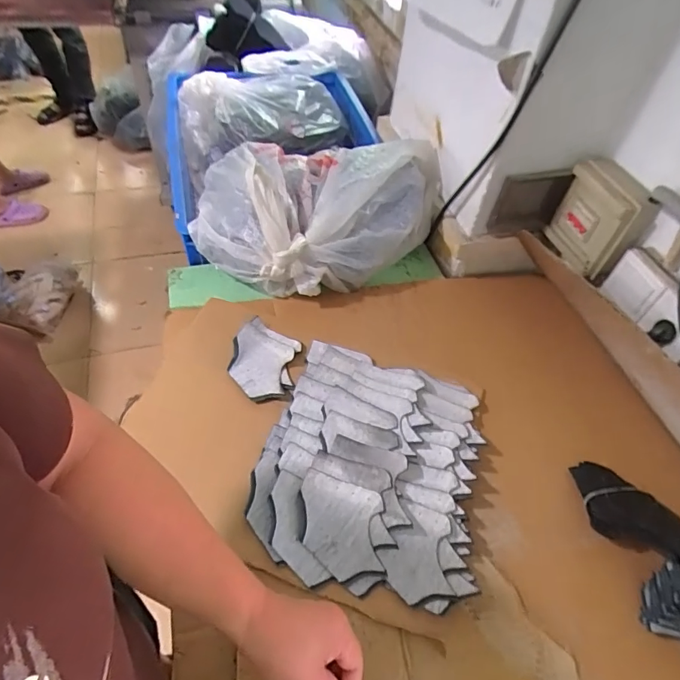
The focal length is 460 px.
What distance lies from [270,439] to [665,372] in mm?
552

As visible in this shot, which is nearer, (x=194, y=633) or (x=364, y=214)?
(x=194, y=633)

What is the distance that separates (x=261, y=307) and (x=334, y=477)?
347mm

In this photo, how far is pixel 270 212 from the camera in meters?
0.713

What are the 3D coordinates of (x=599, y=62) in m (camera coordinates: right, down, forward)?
(0.367, -0.393, 0.659)

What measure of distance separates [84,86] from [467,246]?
2.352 meters

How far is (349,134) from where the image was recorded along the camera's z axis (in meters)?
1.151

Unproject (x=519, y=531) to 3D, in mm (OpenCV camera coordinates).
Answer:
(240, 257, 622)

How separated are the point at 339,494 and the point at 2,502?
1.391 feet

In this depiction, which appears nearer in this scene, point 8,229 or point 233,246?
point 233,246

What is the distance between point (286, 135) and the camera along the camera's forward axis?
1055 mm

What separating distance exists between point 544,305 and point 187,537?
73.0 centimetres

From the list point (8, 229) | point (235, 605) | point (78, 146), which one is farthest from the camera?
point (78, 146)

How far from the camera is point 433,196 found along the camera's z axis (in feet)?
2.955

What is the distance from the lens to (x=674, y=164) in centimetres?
76.3

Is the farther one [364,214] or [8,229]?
[8,229]

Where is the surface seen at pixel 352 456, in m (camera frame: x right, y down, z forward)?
(0.016, 0.155, 0.617)

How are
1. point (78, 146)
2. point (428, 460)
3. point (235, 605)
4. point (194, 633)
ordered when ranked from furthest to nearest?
point (78, 146) > point (428, 460) > point (194, 633) > point (235, 605)

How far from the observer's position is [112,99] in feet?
7.217

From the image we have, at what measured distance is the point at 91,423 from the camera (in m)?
0.371

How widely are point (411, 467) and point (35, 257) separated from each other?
1887 mm

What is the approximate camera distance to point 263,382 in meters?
0.702

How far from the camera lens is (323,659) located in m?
0.373
